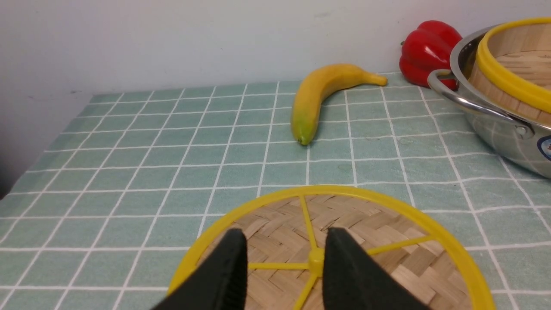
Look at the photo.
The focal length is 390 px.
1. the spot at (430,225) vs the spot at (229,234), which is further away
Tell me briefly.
The spot at (430,225) is further away.
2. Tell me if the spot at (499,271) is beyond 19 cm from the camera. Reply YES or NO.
YES
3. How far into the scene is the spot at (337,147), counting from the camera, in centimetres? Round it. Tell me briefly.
40 cm, roughly.
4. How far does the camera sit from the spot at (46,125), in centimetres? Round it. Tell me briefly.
Somewhere near 59 cm.
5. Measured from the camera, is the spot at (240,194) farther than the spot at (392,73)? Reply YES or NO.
NO
